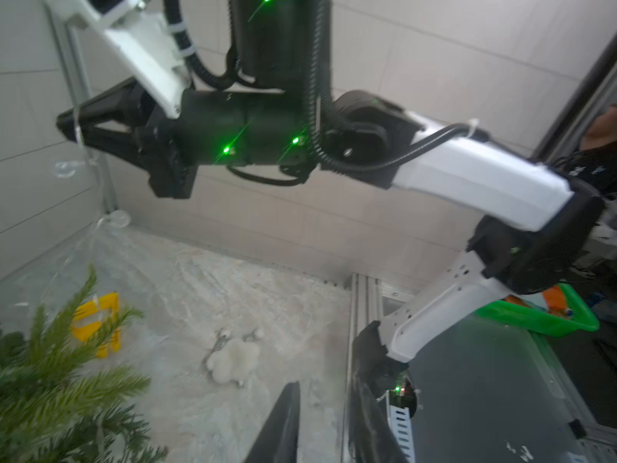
how much do we translate the arm in the plane at right angles to the fingers to target the tree at (x=27, y=396)
[A] left by 202 mm; down by 76 mm
[B] left by 202 mm; up by 76 mm
[C] right by 202 mm; down by 76 mm
[D] right by 202 mm; up by 76 mm
Answer: [A]
In the direction the fingers point, how far is the tree at (x=27, y=396) ahead of the jaws?
[A] 20 mm
[B] 48 mm
[C] 31 mm
Answer: [B]
